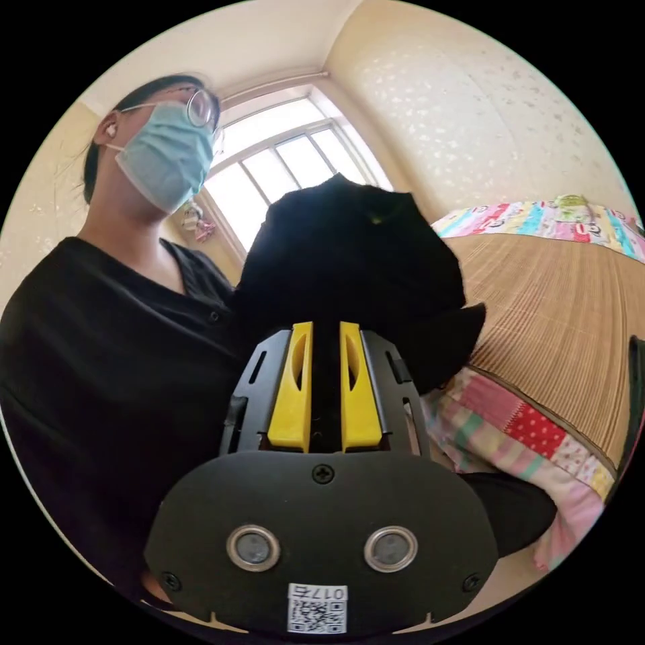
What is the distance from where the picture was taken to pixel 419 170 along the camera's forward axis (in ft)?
5.588

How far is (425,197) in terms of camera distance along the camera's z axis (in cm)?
195.9

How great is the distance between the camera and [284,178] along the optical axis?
1.938 meters

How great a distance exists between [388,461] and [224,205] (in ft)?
8.919

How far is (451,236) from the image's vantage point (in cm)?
113.7

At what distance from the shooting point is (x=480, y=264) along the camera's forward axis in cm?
67.2

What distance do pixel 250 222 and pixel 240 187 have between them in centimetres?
51.9

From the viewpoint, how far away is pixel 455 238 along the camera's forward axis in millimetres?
1070

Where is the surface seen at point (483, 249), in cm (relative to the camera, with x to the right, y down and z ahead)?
(85.9, -42.9, 74.4)

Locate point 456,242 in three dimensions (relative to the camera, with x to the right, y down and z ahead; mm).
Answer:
(890, -584, 1002)

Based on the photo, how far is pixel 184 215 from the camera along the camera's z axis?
1.582m

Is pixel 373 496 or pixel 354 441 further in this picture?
pixel 354 441

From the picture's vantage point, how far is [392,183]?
2000 mm

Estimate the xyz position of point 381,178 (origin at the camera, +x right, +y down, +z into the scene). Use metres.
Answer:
(0.789, -2.067, 2.031)

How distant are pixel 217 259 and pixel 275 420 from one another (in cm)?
244.1

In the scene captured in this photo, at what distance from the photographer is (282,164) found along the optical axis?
6.120 ft

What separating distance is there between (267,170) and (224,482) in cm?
285.3

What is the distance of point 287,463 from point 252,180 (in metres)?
2.787

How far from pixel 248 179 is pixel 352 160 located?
1447 millimetres
